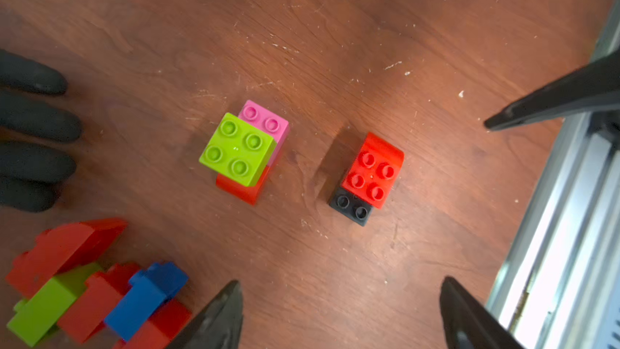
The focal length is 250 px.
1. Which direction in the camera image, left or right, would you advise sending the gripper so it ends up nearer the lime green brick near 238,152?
Left.
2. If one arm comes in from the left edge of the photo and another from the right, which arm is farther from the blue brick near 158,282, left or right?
Right.
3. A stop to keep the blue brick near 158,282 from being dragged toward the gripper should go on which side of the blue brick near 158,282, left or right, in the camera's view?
Right.
